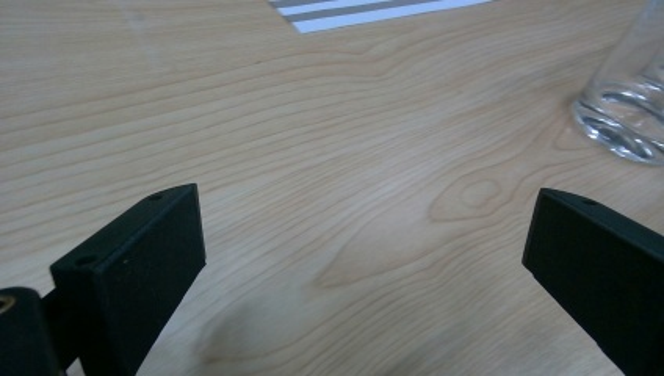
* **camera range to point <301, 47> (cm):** 22
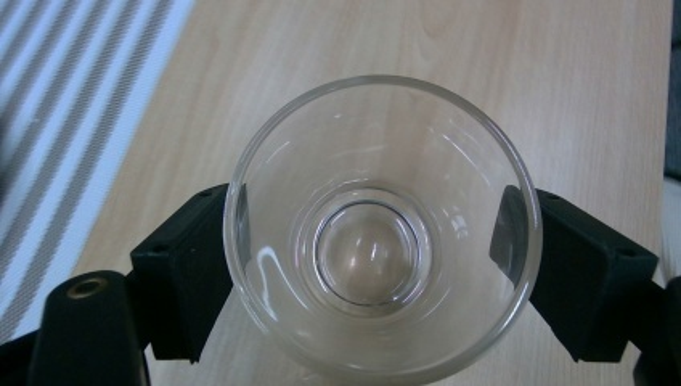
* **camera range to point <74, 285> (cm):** 7
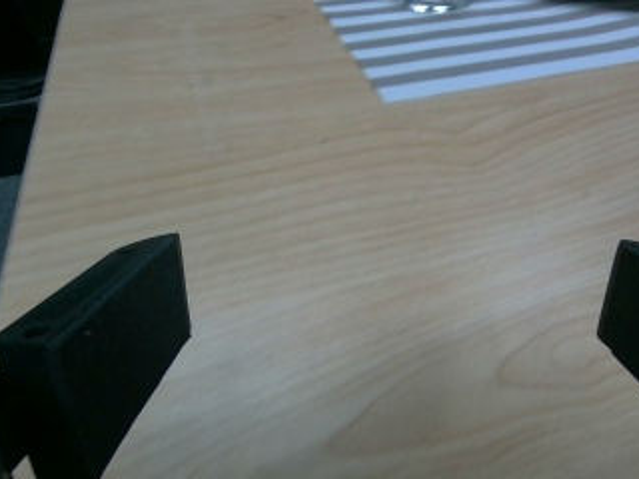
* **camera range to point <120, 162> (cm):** 21
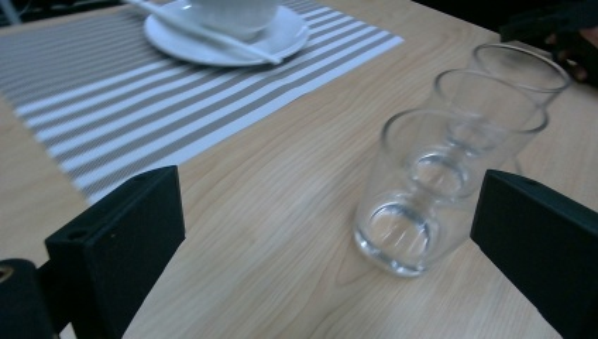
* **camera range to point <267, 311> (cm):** 18
